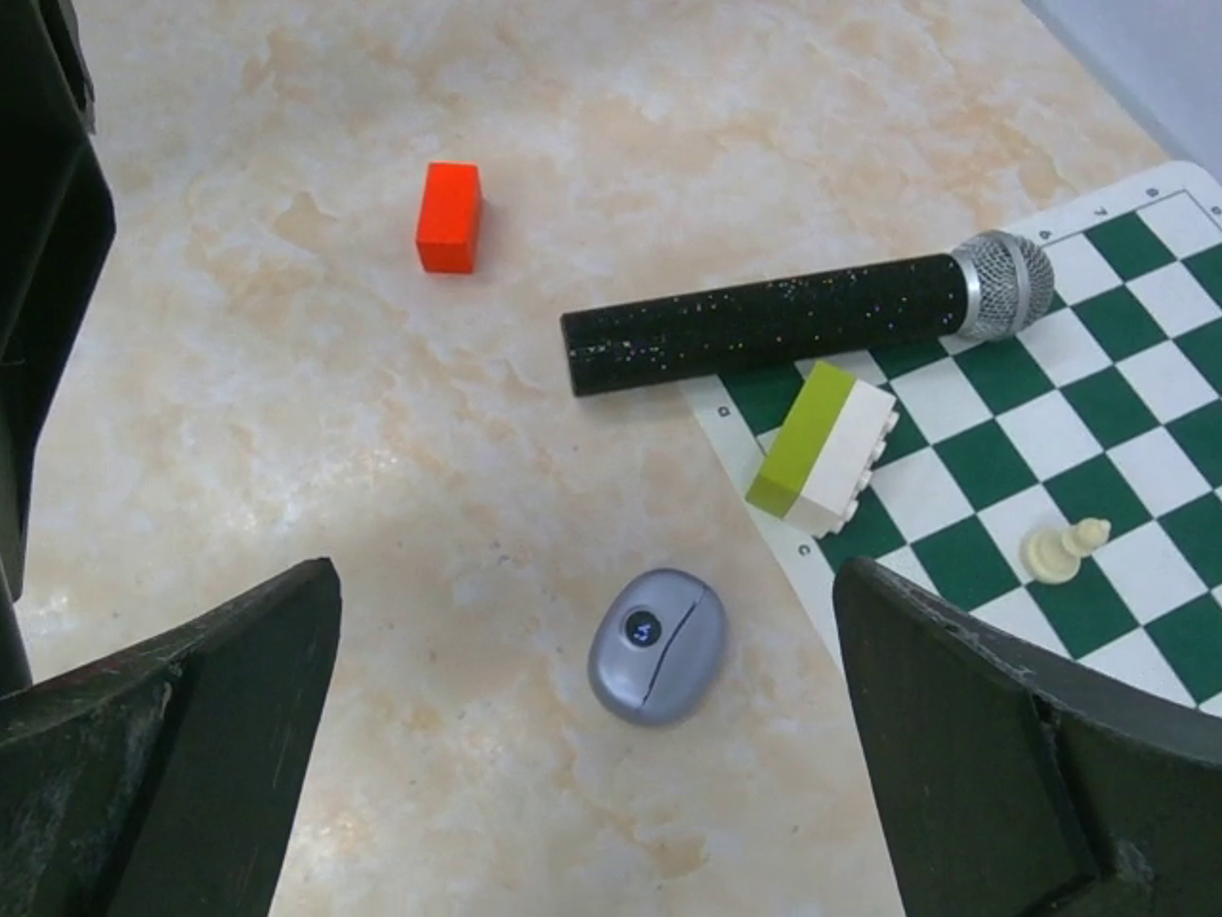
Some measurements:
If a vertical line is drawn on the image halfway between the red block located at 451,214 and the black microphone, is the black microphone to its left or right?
right
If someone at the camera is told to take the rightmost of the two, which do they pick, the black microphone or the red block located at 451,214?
the black microphone
